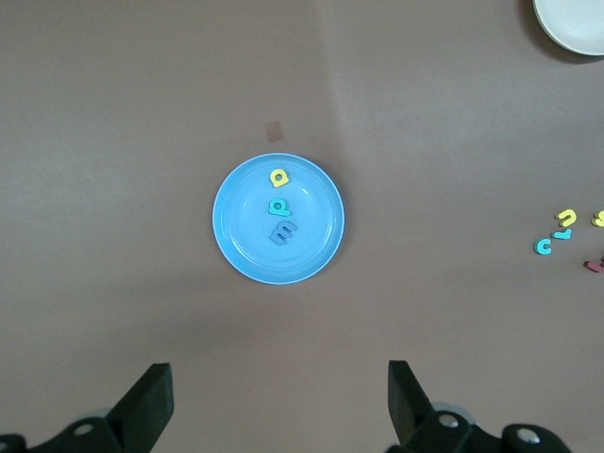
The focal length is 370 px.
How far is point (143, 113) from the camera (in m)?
0.554
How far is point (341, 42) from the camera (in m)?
0.542
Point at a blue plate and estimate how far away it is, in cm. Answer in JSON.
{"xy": [312, 245], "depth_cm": 56.8}
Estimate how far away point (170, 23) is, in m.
0.540
